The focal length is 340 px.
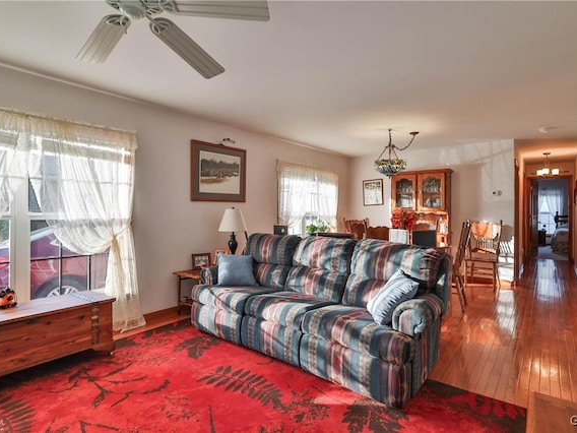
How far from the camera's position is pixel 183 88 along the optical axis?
3294 millimetres

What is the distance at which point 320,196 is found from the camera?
659 centimetres

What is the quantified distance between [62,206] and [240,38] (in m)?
2.20

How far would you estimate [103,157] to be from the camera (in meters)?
3.35

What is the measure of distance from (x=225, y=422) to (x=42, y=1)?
2.63 meters

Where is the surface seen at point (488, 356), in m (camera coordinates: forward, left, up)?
(2.93, -1.68, -1.18)

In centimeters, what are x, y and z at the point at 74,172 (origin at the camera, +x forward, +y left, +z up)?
(315, 199, 41)

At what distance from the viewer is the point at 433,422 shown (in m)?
2.02

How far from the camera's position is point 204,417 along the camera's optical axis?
204 centimetres

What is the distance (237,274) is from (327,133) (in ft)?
8.95

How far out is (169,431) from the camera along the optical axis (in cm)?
191

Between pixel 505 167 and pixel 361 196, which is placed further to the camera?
pixel 361 196

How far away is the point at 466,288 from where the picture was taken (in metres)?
5.53

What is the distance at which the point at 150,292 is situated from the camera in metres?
3.82

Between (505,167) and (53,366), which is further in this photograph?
(505,167)

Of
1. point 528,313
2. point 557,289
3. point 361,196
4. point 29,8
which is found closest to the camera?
point 29,8

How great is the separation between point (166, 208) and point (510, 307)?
4430 mm

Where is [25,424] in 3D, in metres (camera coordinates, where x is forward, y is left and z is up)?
(1.95, 1.52, -1.20)

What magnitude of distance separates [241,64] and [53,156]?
6.18 feet

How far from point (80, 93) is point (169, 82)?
902mm

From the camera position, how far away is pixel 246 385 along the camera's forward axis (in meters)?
2.41

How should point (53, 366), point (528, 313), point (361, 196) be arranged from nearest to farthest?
point (53, 366) → point (528, 313) → point (361, 196)
